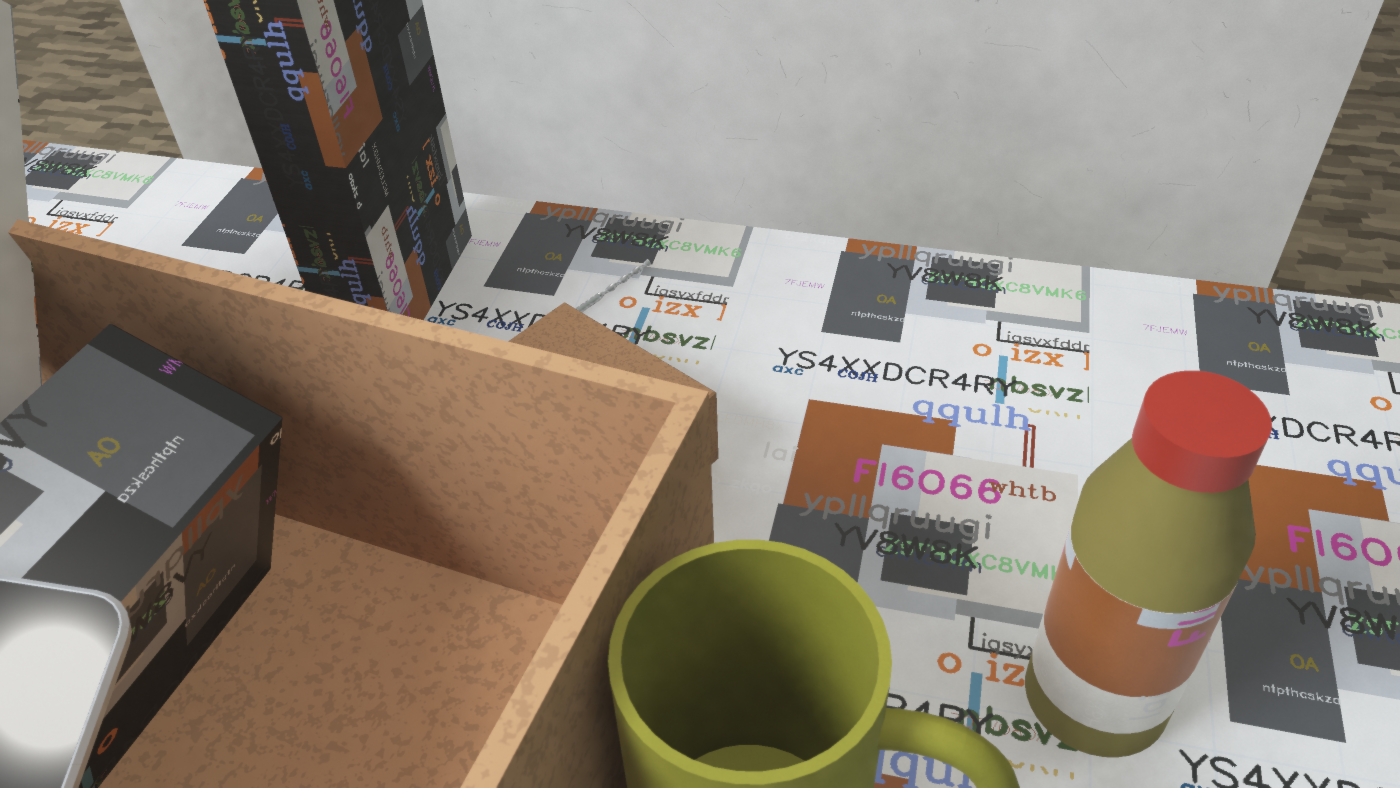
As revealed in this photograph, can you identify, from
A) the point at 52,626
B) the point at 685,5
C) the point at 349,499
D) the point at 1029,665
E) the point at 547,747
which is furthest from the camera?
the point at 685,5

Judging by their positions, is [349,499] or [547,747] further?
[349,499]

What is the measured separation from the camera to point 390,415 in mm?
367

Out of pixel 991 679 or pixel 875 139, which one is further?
pixel 875 139

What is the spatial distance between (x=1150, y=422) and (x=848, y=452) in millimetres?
181

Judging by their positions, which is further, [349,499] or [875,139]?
[875,139]

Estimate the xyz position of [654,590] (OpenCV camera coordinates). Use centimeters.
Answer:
(-1.1, 4.9, 29.0)

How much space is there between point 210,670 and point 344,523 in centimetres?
6.7

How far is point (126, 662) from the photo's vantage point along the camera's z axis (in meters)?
0.330

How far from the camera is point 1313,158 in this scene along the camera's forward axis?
2.461 feet

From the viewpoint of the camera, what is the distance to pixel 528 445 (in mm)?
350

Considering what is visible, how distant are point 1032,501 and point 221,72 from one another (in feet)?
2.461

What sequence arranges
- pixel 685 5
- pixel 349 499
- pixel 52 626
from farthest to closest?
pixel 685 5 → pixel 349 499 → pixel 52 626

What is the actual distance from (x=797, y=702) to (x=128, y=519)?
19.4 cm

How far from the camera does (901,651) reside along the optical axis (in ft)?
1.291

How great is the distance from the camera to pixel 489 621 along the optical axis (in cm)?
40.4

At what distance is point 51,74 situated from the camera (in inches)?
90.16

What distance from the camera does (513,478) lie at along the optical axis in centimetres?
36.5

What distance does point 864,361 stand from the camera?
19.48 inches

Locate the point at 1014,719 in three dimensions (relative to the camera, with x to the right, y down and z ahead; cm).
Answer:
(10.1, 10.5, 37.4)

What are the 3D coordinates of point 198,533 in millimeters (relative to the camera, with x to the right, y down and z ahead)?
(-143, 40, 331)

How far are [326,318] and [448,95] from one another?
1.888ft

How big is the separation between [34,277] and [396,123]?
14.7cm
